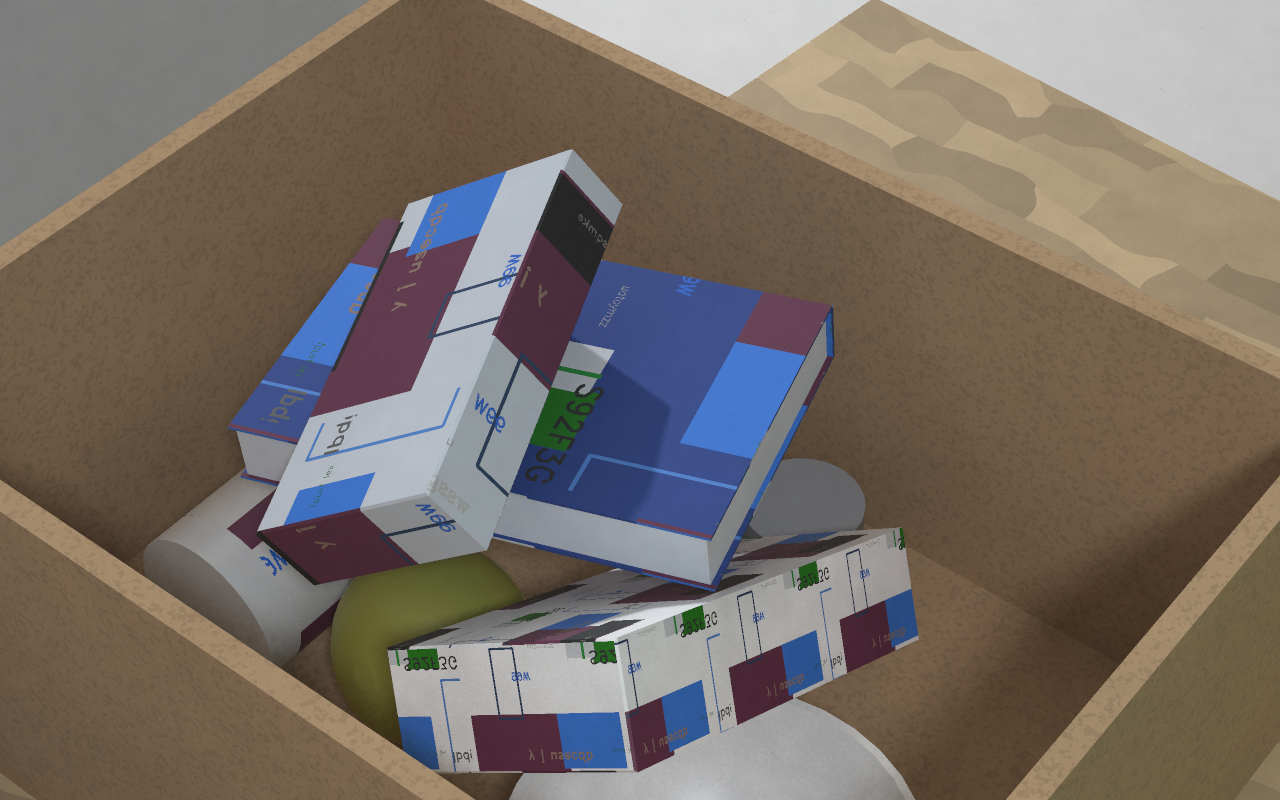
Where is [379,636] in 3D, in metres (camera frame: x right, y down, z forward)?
(-0.089, 0.081, 0.839)

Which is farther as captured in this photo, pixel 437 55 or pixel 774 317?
pixel 437 55

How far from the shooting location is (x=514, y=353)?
768mm

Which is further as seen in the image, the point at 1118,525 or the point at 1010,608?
the point at 1010,608

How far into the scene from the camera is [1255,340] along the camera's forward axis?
103.9cm

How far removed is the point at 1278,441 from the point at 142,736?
376mm

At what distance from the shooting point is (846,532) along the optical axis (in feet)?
2.854

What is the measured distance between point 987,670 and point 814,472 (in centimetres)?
9.8

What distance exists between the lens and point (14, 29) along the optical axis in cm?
127.1

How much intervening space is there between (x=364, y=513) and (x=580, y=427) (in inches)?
3.51

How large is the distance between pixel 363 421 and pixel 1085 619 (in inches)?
11.60

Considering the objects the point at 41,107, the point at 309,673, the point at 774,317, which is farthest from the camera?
the point at 41,107

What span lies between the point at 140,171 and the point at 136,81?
519 mm

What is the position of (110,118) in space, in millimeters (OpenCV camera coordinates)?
(-294, -156, 1354)

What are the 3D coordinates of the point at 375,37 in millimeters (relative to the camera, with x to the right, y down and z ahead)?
(-100, -138, 927)

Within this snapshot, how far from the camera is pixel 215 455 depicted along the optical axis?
964 mm

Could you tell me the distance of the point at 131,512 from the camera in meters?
0.937

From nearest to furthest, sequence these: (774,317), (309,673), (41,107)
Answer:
1. (774,317)
2. (309,673)
3. (41,107)

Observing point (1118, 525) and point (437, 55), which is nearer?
point (1118, 525)

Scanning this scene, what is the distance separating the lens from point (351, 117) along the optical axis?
3.076 feet

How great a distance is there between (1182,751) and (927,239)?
197 millimetres

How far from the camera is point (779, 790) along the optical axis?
2.781 feet

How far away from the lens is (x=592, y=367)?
822 millimetres
